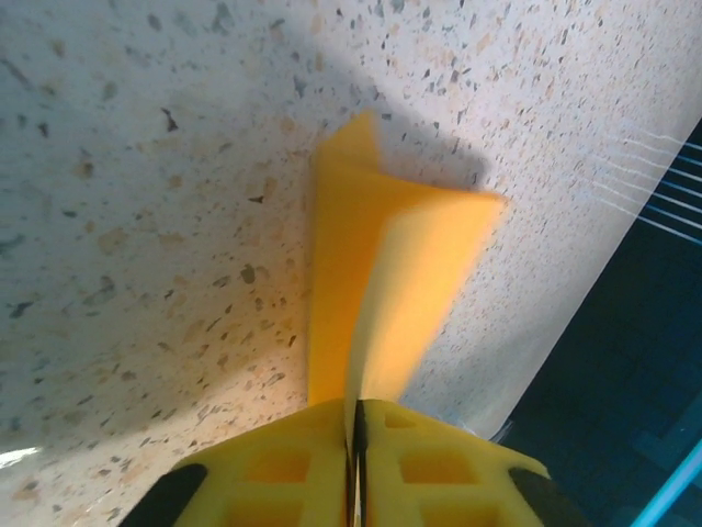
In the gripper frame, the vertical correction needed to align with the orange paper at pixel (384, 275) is 15mm up.
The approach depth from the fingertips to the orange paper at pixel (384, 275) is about 38mm.
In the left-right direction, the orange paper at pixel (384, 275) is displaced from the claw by 7mm right.
